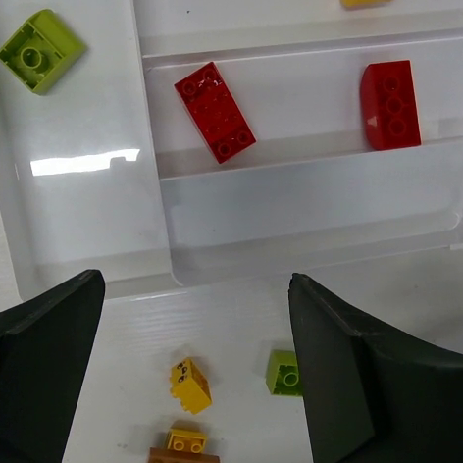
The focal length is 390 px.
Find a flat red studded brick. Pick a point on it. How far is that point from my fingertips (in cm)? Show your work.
Where the fingertips would meet: at (191, 280), depth ≈ 14.9 cm
Flat red studded brick: at (216, 111), depth ≈ 27.0 cm
Ahead = object depth - fingertip depth = 27.0 - 14.9 = 12.1 cm
Right of the fingertips ≈ 1.3 cm
Down from the fingertips ≈ -10.5 cm
Total distance = √(ahead² + right² + down²) = √(12.1² + 1.3² + (-10.5)²) = 16.1 cm
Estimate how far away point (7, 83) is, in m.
0.27
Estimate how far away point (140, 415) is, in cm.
34.8
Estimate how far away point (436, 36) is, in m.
0.30
